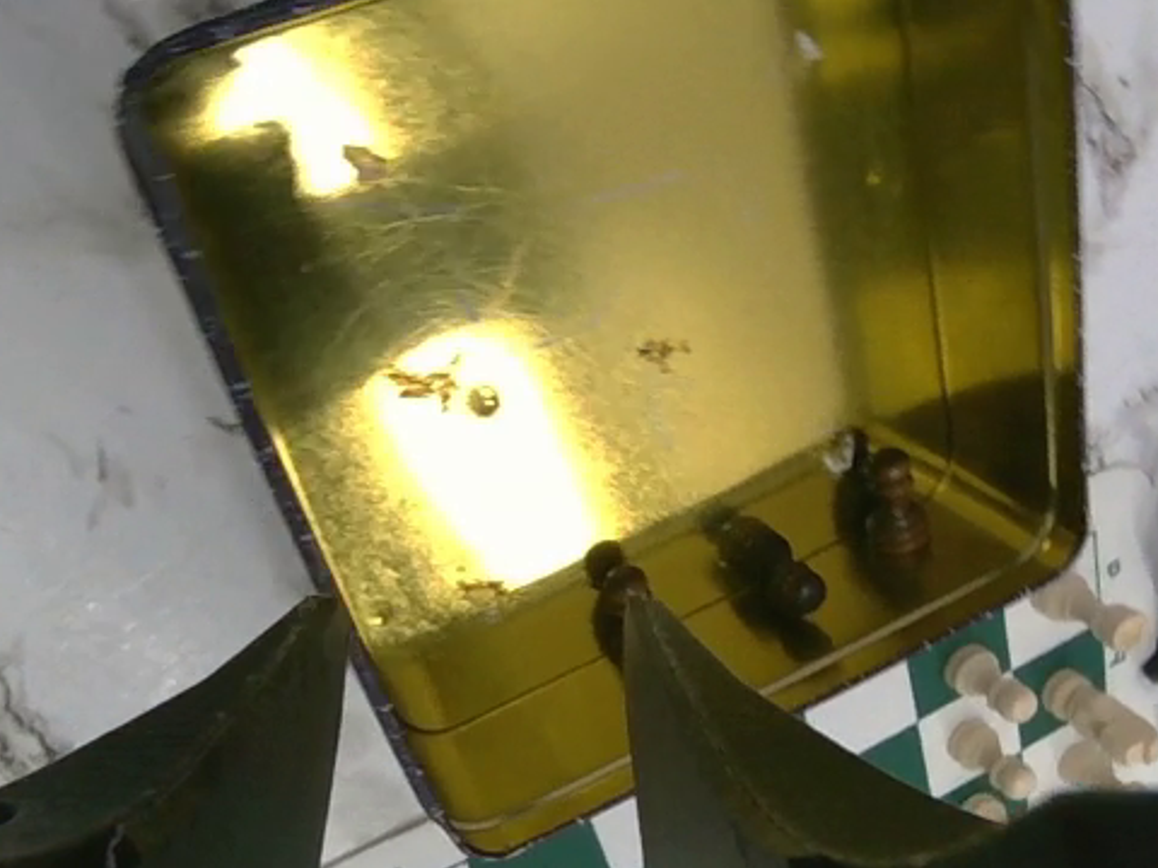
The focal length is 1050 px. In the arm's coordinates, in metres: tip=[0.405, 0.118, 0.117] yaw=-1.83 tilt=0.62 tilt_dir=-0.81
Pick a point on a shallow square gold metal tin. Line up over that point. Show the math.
Shallow square gold metal tin: pixel (611, 189)
Going straight down, the gripper lands at: (346, 431)
Gap right in the picture ~ 0.061 m
Gap up in the picture ~ 0.051 m
Picture right, in the arm's axes = (cos(yaw), sin(yaw)) = (cos(-1.83), sin(-1.83)) = (-0.256, -0.967)
Picture up, in the arm's axes = (-sin(yaw), cos(yaw)) = (0.967, -0.256)
Move = gap right * picture right + gap up * picture up = 0.061 * (-0.256, -0.967) + 0.051 * (0.967, -0.256) = (0.034, -0.072) m
Goal = tip + move = (0.405, 0.118) + (0.034, -0.072) = (0.439, 0.046) m
Length of the move = sqrt(0.034**2 + (-0.072)**2) = 0.080 m
Lined up to begin with (within 0.02 m)? 0.080 >= 0.02, so no
